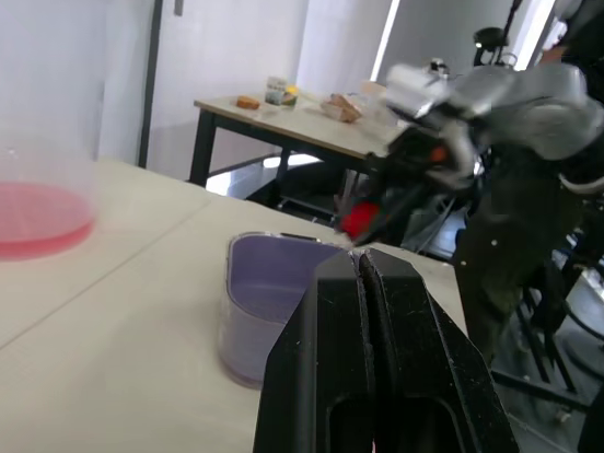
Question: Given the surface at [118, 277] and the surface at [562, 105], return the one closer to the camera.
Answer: Should be the surface at [562, 105].

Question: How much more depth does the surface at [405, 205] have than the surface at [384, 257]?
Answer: About 9.1 inches further away.

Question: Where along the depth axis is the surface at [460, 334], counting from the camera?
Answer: The surface at [460, 334] sits about 2.6 inches away.

